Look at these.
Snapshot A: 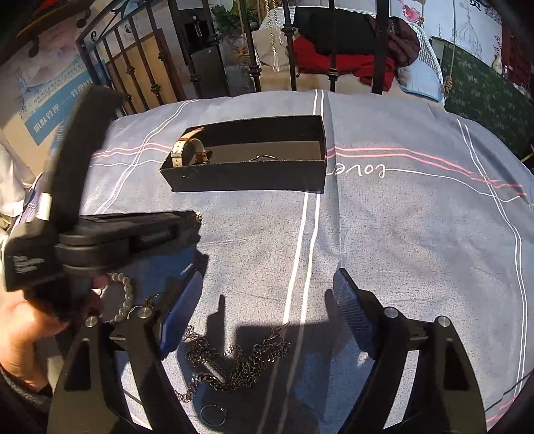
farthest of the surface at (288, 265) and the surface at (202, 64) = the surface at (202, 64)
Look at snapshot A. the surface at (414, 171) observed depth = 200 mm
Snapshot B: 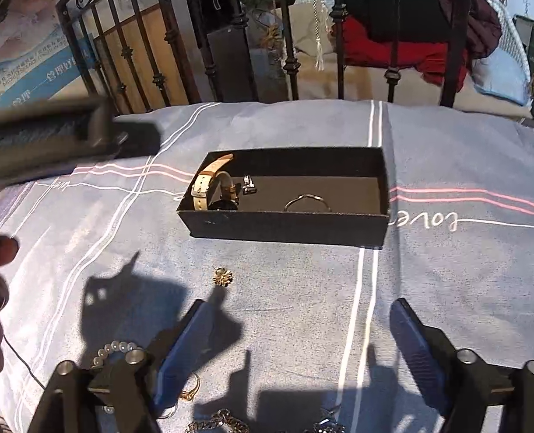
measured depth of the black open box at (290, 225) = 235 mm
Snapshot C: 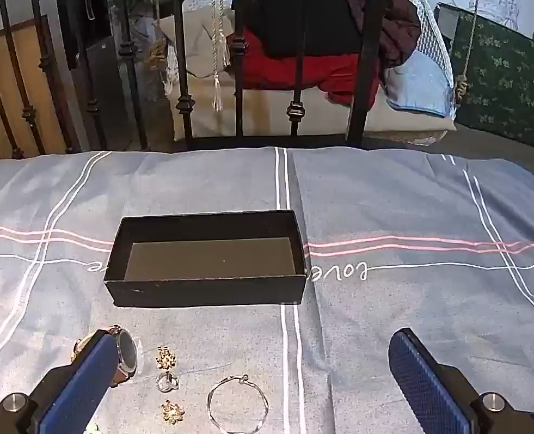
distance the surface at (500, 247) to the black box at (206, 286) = 396 mm
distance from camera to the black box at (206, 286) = 307 mm
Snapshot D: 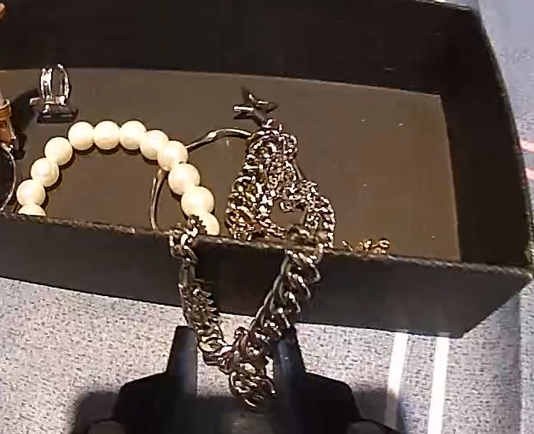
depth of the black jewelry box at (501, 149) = 120 mm
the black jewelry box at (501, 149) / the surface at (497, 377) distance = 63 mm
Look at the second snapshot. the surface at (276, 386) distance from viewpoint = 164 mm
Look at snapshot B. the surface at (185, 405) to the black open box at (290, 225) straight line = 175 mm
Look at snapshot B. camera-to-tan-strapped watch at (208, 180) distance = 252 mm
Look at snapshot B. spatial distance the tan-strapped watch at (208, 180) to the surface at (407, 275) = 199 mm
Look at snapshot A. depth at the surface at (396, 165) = 210 mm
